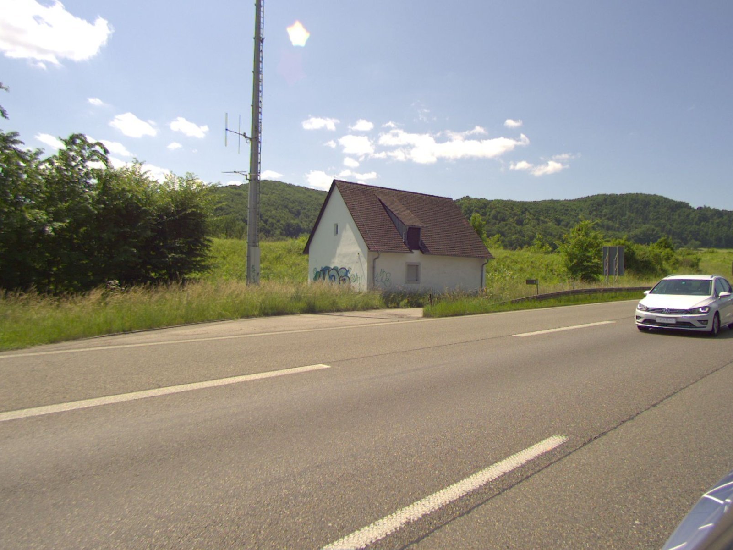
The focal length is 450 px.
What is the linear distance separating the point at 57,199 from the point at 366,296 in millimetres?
13600

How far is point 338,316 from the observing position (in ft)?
56.4

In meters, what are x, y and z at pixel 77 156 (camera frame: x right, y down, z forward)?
(-11.17, -4.38, 17.16)

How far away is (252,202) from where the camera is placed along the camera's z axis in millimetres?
22741

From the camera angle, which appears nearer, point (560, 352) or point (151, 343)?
point (560, 352)

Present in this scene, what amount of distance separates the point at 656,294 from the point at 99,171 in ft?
64.4

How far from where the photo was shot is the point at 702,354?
8.65m

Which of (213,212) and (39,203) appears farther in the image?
(213,212)

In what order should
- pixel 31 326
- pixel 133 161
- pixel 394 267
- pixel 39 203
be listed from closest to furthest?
pixel 31 326 → pixel 39 203 → pixel 133 161 → pixel 394 267

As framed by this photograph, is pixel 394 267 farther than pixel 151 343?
Yes

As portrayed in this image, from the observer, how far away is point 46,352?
28.7ft

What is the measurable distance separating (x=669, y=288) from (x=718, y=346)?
4934mm

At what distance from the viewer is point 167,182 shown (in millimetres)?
21872

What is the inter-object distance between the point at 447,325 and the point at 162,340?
7908 mm

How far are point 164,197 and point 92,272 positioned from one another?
176 inches

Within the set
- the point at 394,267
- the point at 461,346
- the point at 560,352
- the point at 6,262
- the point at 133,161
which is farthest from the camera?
the point at 394,267

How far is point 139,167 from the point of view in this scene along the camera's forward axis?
19.7 m

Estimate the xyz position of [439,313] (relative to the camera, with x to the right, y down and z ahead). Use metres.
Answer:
(2.76, 1.39, 17.37)

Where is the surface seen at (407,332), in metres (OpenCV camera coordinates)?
(1.06, 1.43, 11.99)

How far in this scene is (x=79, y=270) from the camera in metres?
17.3

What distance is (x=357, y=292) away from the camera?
77.7 feet

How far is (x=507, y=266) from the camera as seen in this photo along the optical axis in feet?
136

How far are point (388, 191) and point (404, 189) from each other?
1.78 metres
